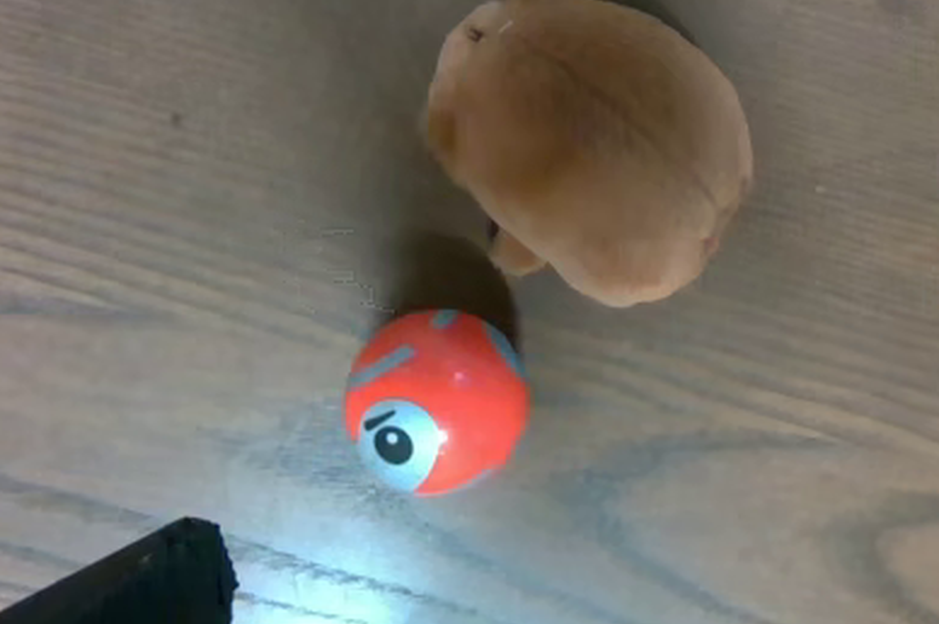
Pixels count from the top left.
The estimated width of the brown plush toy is 10.2cm.
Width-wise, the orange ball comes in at 5.5cm.
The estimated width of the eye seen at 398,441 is 2.4cm.
